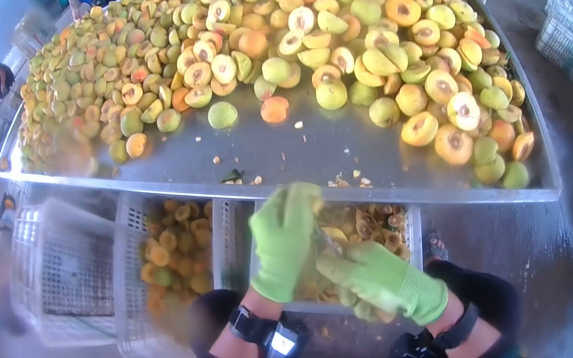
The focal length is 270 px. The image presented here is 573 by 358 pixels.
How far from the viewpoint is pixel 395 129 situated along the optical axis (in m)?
0.457

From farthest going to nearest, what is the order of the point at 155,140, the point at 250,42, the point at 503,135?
1. the point at 155,140
2. the point at 250,42
3. the point at 503,135

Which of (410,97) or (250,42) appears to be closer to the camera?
(410,97)

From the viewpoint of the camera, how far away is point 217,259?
56.9 cm

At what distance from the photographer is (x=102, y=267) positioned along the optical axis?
79.8 centimetres

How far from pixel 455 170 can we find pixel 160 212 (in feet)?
2.635

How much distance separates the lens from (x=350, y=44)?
0.495 metres

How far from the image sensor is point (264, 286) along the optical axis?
274 mm

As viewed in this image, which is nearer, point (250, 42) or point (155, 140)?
point (250, 42)

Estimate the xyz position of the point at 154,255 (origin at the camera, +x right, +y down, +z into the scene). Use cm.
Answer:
(-37.0, 20.9, 65.4)

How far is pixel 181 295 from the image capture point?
67.5 cm

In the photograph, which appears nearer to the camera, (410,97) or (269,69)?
(410,97)

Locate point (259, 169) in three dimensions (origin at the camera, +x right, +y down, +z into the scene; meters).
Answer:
(-0.048, -0.018, 0.481)

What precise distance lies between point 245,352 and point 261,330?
0.125ft

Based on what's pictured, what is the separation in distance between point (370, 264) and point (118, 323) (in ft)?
2.332

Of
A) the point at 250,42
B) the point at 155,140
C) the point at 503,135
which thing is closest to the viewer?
the point at 503,135

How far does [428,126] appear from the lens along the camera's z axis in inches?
15.40

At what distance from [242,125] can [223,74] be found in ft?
0.403

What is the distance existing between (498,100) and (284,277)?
1.639 feet

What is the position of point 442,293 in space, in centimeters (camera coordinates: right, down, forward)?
(15.6, 11.8, 21.8)

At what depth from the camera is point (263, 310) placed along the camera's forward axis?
274 mm

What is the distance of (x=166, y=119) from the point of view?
0.539 m

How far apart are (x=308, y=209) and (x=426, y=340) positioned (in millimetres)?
208
